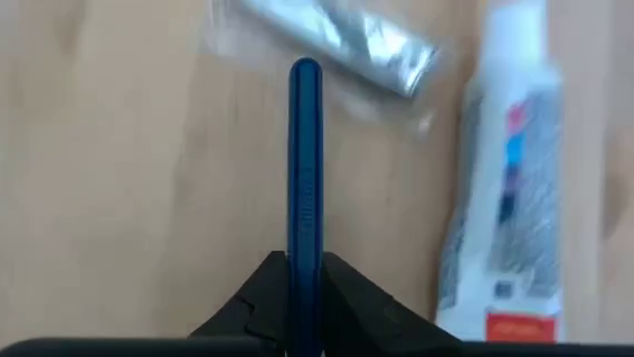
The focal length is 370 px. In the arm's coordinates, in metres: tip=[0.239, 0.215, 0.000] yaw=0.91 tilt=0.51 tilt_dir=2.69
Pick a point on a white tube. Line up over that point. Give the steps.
White tube: at (505, 168)
Spot straight below the gripper: (309, 265)
Gap right in the picture ≈ 0.056 m
Gap up in the picture ≈ 0.027 m
Picture right, in the arm's axes = (cos(yaw), sin(yaw)) = (cos(0.91), sin(0.91)) = (0.614, 0.790)
Picture up, in the arm's axes = (-sin(yaw), cos(yaw)) = (-0.790, 0.614)
Move = gap right × picture right + gap up × picture up = 0.056 × (0.614, 0.790) + 0.027 × (-0.790, 0.614) = (0.013, 0.061) m
New position = tip + move = (0.239, 0.215) + (0.013, 0.061) = (0.252, 0.276) m
Length of the move = √(0.013² + 0.061²) = 0.062 m
Already lined up (within 0.02 m)? 0.062 ≥ 0.02, so no
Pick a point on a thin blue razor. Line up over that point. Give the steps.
Thin blue razor: at (305, 168)
Spot straight below the gripper: (309, 265)
Gap right in the picture ≈ 0.000 m
Gap up in the picture ≈ 0.026 m
Picture right, in the arm's axes = (cos(yaw), sin(yaw)) = (cos(0.91), sin(0.91)) = (0.614, 0.790)
Picture up, in the arm's axes = (-sin(yaw), cos(yaw)) = (-0.790, 0.614)
Move = gap right × picture right + gap up × picture up = 0.000 × (0.614, 0.790) + 0.026 × (-0.790, 0.614) = (-0.021, 0.016) m
New position = tip + move = (0.239, 0.215) + (-0.021, 0.016) = (0.218, 0.231) m
Length of the move = √((-0.021)² + 0.016²) = 0.026 m
Already lined up (within 0.02 m)? 0.026 ≥ 0.02, so no
